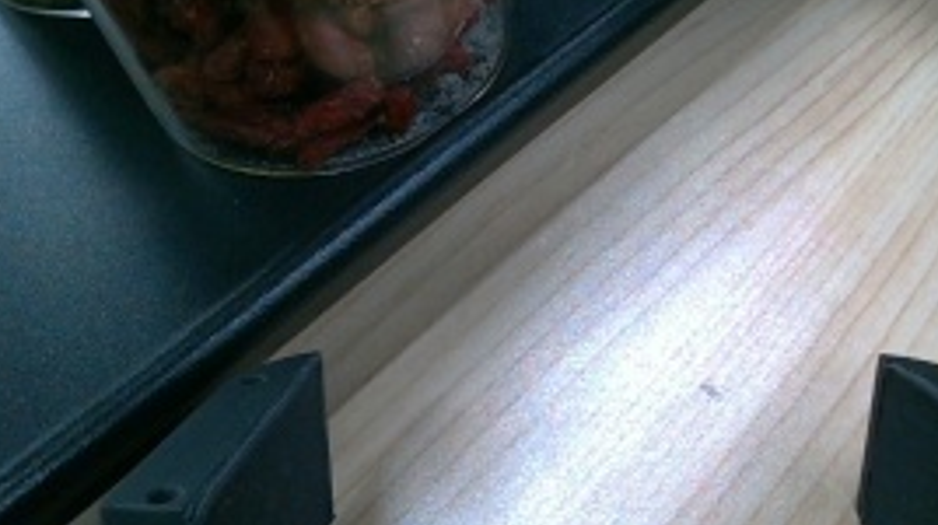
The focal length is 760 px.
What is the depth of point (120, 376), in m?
0.098
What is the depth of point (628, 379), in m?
0.116
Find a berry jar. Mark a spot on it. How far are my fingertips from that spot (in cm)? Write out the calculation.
Where the fingertips would meet: pixel (593, 404), depth ≈ 11.4 cm
Berry jar: pixel (302, 43), depth ≈ 10.5 cm
Ahead = object depth − fingertip depth = 10.5 − 11.4 = -0.9 cm
Right of the fingertips ≈ -4.1 cm
Down from the fingertips ≈ -5.0 cm
Straight-line distance = √(ahead² + right² + down²) = √((-0.9)² + (-4.1)² + (-5.0)²) = 6.5 cm
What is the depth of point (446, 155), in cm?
11.6
